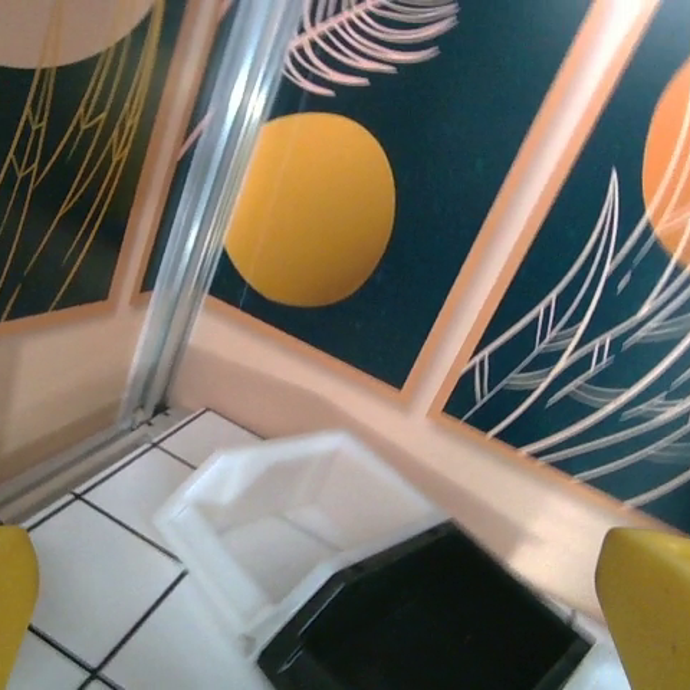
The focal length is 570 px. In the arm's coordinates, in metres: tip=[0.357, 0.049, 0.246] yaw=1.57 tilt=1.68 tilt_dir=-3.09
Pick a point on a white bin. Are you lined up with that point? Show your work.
White bin: at (272, 516)
Spot straight below the gripper: below the image
Offset right in the image ≈ 0.052 m
Offset up in the image ≈ 0.329 m
Image right, in the arm's axes = (cos(yaw), sin(yaw)) = (cos(1.57), sin(1.57)) = (0.001, 1.000)
Image up, in the arm's axes = (-sin(yaw), cos(yaw)) = (-1.000, 0.001)
Move = offset right * image right + offset up * image up = 0.052 * (0.001, 1.000) + 0.329 * (-1.000, 0.001) = (-0.329, 0.052) m
Target = tip + move = (0.357, 0.049) + (-0.329, 0.052) = (0.028, 0.101) m
Length of the move = sqrt((-0.329)^2 + 0.052^2) = 0.333 m
Lined up (within 0.02 m)? 0.333 >= 0.02, so no
